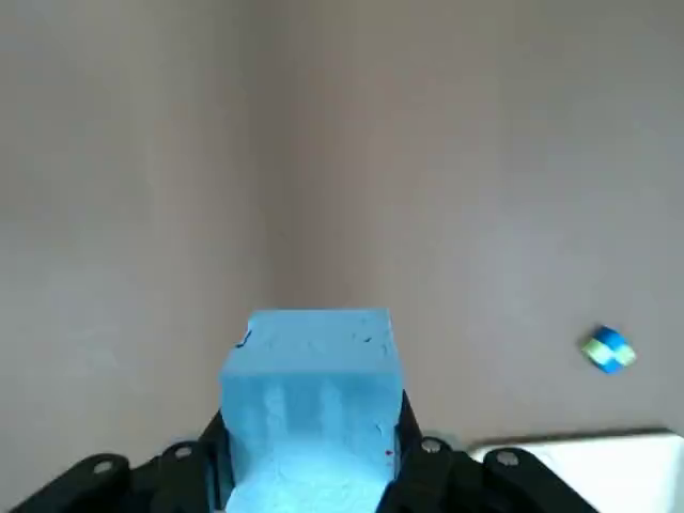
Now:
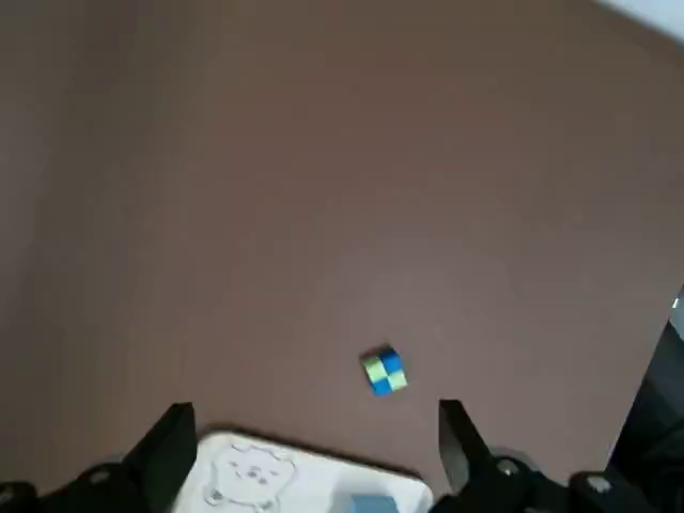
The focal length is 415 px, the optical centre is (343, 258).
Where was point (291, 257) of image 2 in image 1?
[490, 282]
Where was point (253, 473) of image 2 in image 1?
hidden
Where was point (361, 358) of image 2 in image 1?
[578, 343]
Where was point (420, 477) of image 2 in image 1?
[672, 431]
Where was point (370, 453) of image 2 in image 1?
[613, 424]
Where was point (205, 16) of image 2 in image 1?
[350, 108]
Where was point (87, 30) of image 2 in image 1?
[263, 165]
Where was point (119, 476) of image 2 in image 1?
on the gripper
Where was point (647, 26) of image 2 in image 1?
out of view
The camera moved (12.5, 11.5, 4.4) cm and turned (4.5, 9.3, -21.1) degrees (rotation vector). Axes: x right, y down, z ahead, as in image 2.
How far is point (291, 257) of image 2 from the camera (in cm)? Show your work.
Match in image 1: (490, 282)
Lens distortion: small
With the camera's turn undone = (490, 282) rotated by (-4.5, -9.3, 21.1) degrees = (397, 351)
Shift in x = 397 − 291 = 106 px
Pixels from centre = 397 − 343 = 54 px
Depth = (focal length × move right − pixels from centre × move ahead) ÷ shift = (415 × 12.5 − 54 × 4.4) ÷ 106 = (5187.5 − 237.6) ÷ 106 = 4949.9 ÷ 106 = 46.7 cm
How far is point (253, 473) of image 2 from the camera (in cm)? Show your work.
Match in image 1: hidden, so can't triangulate
Estimated depth ≈ 49.7 cm
